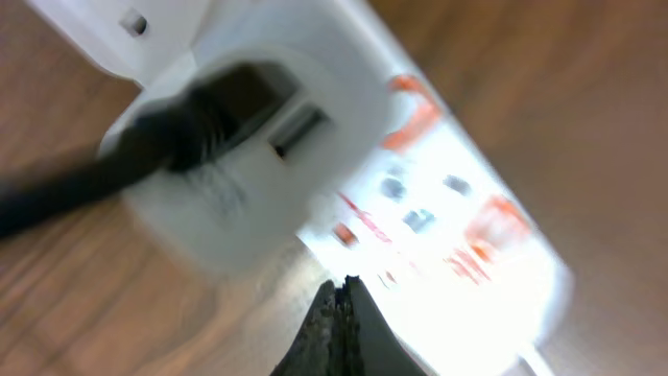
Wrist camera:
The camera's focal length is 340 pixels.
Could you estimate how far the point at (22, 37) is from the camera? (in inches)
Around 4.6 inches.
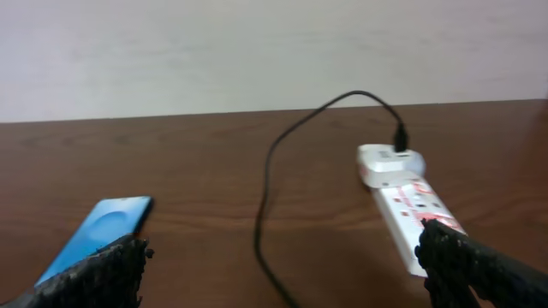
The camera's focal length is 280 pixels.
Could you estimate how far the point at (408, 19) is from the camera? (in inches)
Around 20.0 inches.
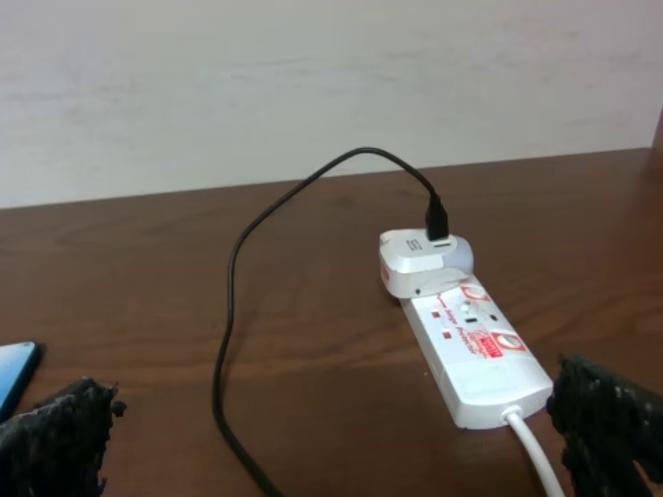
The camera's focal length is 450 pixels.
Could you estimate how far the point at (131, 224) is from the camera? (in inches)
Around 20.5 inches.
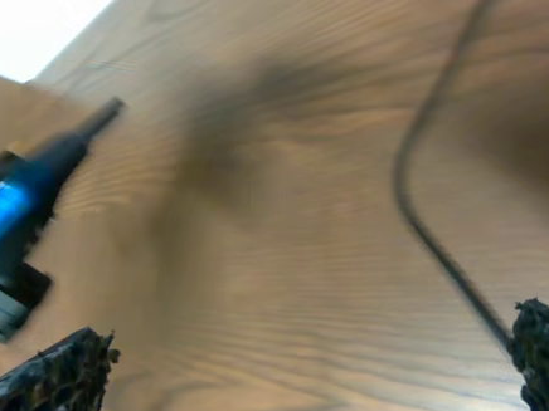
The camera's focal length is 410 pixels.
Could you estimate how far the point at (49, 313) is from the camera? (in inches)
Around 23.0 inches.
